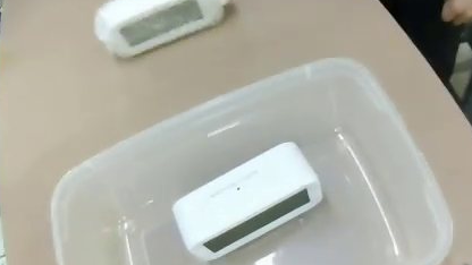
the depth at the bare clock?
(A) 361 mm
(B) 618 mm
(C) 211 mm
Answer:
A
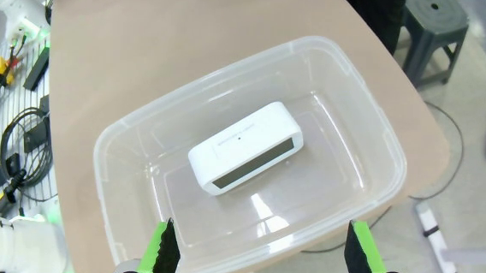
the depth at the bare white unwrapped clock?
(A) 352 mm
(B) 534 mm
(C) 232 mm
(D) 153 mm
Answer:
A
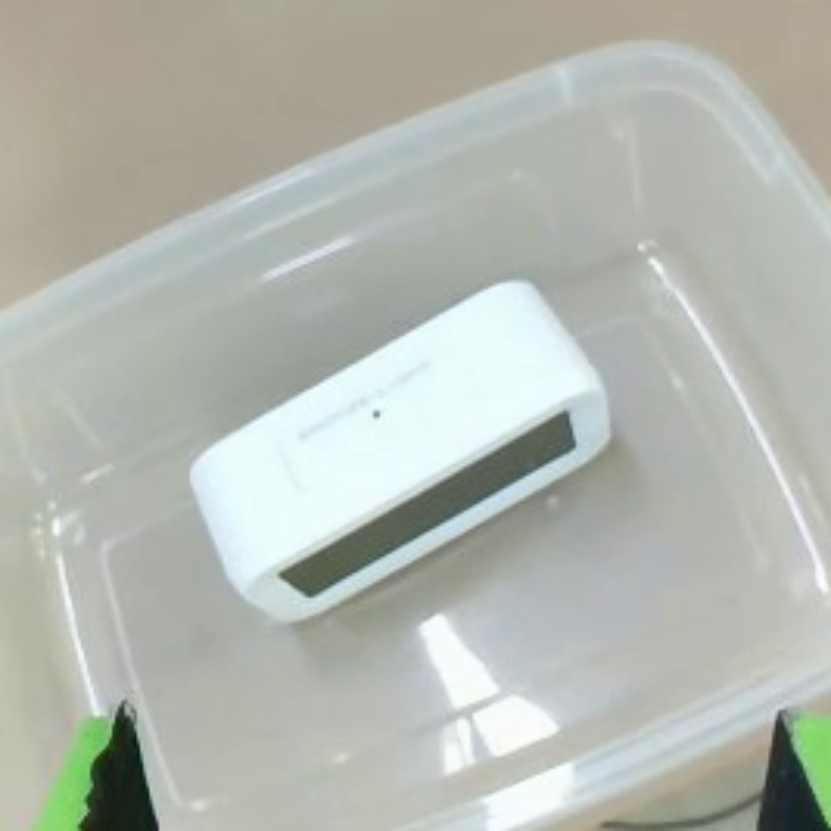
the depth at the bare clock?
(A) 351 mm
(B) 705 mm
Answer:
A
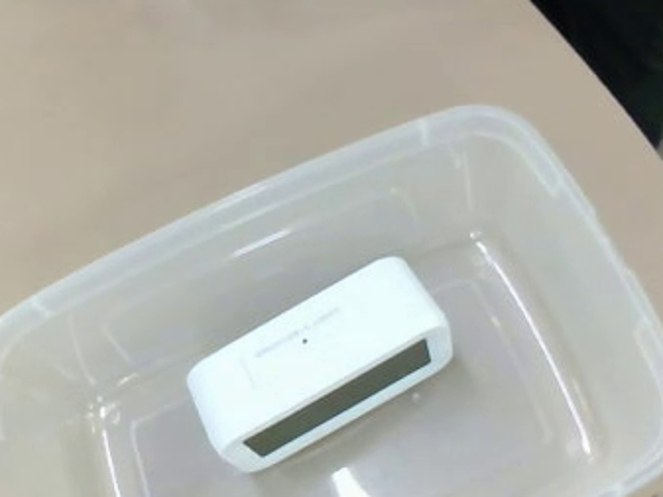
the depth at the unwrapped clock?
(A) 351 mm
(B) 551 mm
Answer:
A
